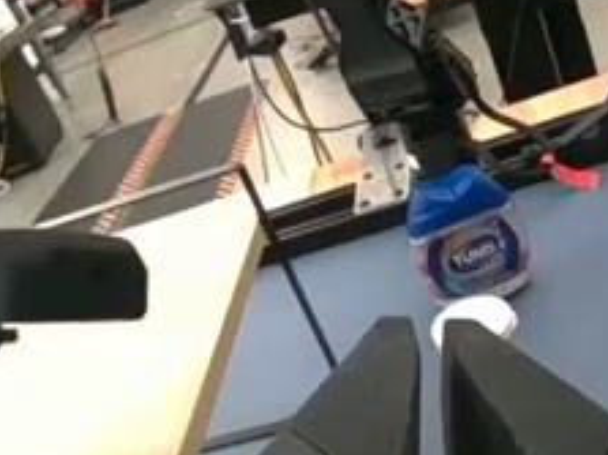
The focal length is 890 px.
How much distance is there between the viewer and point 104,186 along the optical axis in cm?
336.5

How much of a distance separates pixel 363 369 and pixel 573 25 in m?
1.129

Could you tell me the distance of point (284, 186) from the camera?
2.815 ft

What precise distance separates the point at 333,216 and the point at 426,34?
0.180 metres

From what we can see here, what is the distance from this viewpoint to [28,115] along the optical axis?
3993 millimetres

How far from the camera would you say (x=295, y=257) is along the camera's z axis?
2.493 ft

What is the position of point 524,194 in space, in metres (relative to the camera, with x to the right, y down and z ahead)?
(0.176, -0.026, 0.697)

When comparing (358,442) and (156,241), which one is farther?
(156,241)

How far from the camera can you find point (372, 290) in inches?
26.16

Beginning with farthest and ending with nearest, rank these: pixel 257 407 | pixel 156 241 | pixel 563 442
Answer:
1. pixel 257 407
2. pixel 156 241
3. pixel 563 442

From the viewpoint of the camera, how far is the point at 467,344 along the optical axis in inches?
3.78

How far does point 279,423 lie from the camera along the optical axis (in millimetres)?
568

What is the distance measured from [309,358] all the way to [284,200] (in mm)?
243

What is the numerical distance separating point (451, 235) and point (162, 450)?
0.284 meters

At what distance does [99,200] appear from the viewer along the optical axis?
10.764ft

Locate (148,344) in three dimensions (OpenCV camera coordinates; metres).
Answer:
(-0.072, 0.055, 0.419)

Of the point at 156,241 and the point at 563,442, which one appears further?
the point at 156,241

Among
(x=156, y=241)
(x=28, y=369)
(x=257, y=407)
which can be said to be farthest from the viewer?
(x=257, y=407)

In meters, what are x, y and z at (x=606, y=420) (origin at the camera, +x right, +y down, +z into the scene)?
(0.026, 0.017, 0.075)

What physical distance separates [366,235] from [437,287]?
6.60 inches

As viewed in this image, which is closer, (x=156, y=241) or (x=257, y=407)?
(x=156, y=241)

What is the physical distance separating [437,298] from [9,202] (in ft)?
10.897

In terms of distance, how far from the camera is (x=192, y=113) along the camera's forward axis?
379.5 centimetres
